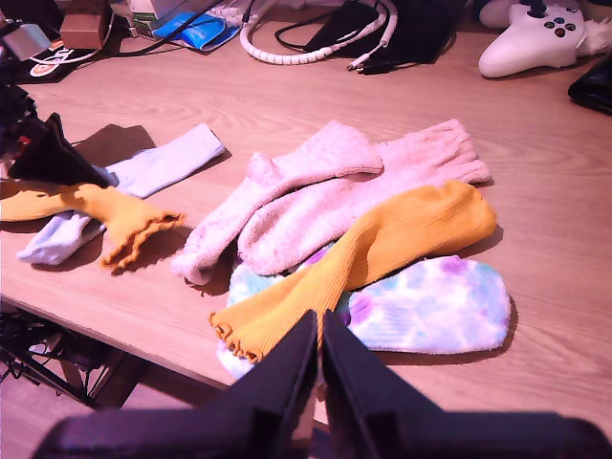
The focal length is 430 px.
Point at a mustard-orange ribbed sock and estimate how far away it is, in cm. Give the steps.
Location: (426, 220)
Edges: (231, 348), (478, 192)
Size in the image = √((478 - 231)² + (348 - 192)²) = 292 px
Physical size ≈ 21.6 cm
Distance = focal length × physical size / size in the image = 430 × 21.6 / 292 = 31.8 cm
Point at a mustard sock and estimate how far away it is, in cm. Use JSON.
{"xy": [130, 219], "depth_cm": 38.3}
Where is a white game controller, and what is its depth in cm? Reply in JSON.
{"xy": [493, 14], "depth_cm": 54.6}
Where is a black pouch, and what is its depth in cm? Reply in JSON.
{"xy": [591, 90], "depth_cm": 42.1}
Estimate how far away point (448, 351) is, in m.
0.265
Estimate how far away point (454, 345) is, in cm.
26.4
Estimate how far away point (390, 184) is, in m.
0.387
